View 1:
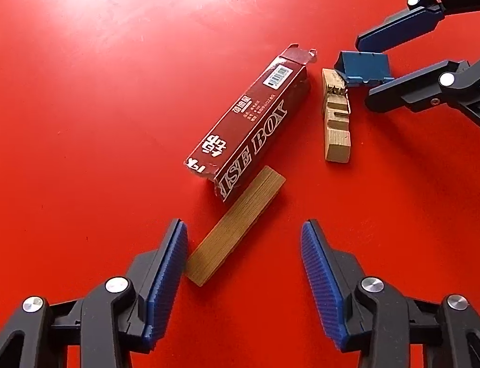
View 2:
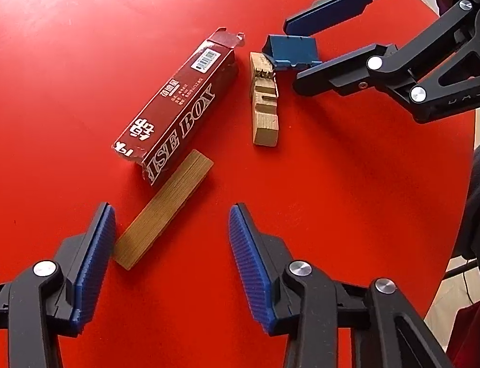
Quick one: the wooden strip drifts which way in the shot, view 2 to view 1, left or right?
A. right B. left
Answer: A
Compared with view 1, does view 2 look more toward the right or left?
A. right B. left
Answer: A
